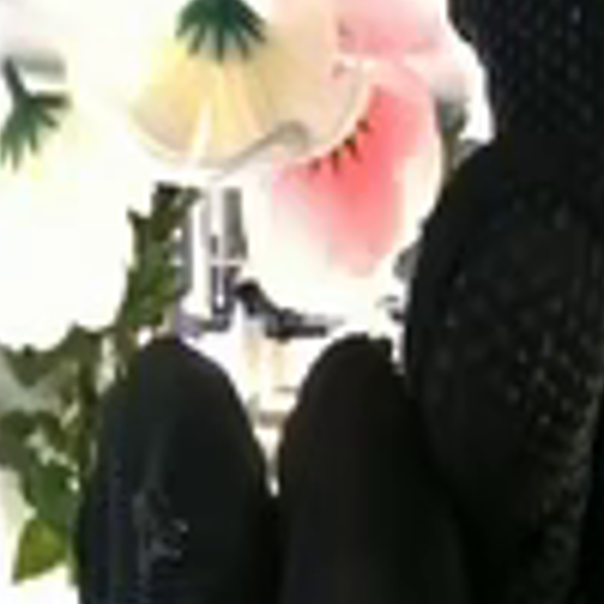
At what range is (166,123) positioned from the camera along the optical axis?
0.384 feet

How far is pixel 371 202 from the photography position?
0.546ft

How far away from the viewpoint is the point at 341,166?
6.52 inches

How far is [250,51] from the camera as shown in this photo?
0.376 feet

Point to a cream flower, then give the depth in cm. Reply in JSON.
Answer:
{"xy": [220, 75], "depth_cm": 11.4}

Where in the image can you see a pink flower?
(353, 154)

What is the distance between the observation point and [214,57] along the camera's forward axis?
0.114 meters
